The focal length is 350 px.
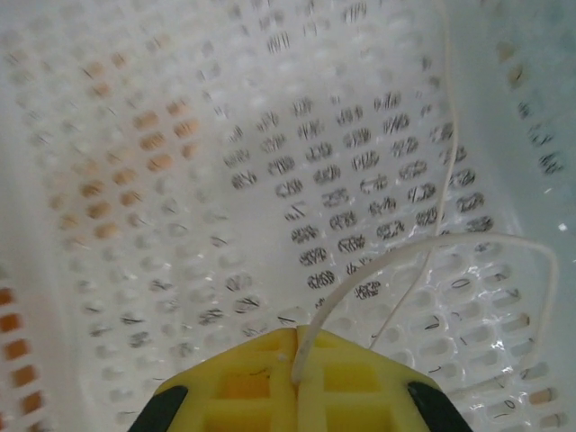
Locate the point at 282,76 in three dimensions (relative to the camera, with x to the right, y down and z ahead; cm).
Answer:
(-0.4, -5.6, 14.1)

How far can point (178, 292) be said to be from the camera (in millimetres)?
144

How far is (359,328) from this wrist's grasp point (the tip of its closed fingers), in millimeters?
51

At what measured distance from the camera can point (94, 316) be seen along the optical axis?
0.483 ft

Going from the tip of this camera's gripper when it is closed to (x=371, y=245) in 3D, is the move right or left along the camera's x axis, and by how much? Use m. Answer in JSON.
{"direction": "right", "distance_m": 0.029}

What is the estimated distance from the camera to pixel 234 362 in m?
0.073

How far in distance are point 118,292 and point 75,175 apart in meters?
0.054

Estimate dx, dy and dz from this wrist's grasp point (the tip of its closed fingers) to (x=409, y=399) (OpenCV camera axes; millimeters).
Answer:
(18, -3, -35)

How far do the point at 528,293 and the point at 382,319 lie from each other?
0.055 m

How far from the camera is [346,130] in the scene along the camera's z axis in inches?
5.43

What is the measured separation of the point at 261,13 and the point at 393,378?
140 mm

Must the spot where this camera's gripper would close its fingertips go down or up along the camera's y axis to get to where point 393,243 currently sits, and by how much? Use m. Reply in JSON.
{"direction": "up", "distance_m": 0.024}

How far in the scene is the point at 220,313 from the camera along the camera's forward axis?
14.3cm

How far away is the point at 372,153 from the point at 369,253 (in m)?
0.039

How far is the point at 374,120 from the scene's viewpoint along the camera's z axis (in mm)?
137

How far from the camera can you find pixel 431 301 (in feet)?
0.439

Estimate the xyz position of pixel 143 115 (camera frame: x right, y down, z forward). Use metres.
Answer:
(-0.062, -0.043, 0.147)

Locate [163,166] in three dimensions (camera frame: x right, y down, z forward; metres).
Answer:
(-0.053, -0.021, 0.146)

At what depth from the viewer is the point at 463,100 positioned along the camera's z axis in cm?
13.3

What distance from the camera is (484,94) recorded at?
5.12 inches

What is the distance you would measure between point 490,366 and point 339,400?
10.2 cm
